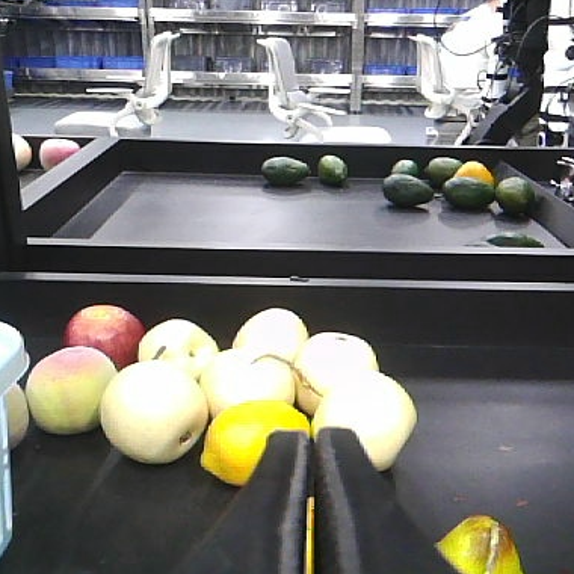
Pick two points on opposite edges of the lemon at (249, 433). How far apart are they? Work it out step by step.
Real span ≈ 8.0 cm
Opposite edges: (205, 468), (287, 404)
Apparent span = √((287 - 205)² + (468 - 404)²) = 104 px
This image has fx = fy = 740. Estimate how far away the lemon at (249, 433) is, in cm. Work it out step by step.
Depth = focal length × real span / apparent span = 740 × 8.0 / 104 = 56.9 cm
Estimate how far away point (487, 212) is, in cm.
135.0
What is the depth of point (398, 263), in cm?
90.9
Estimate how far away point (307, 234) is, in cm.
117.8
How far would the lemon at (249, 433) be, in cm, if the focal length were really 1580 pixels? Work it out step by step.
Depth = focal length × real span / apparent span = 1580 × 8.0 / 104 = 121.5 cm
